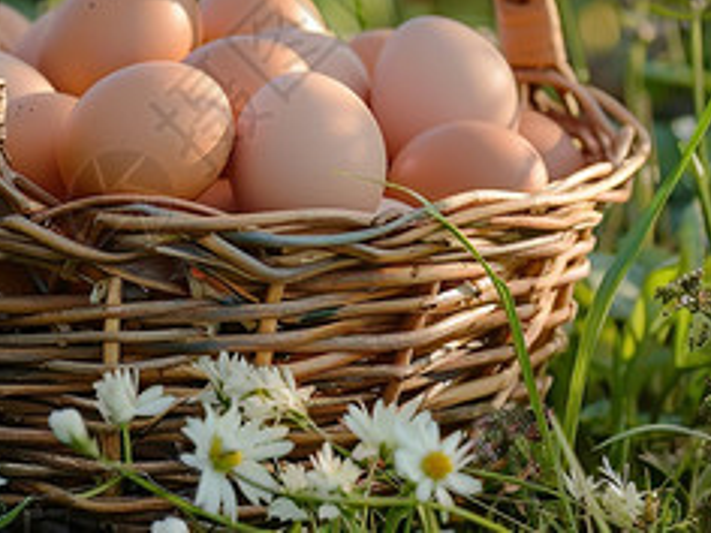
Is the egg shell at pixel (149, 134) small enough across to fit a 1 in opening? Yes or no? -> no
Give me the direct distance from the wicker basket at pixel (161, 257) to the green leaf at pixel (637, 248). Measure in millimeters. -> 149 mm
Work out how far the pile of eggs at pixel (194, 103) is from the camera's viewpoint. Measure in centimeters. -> 71.9 cm
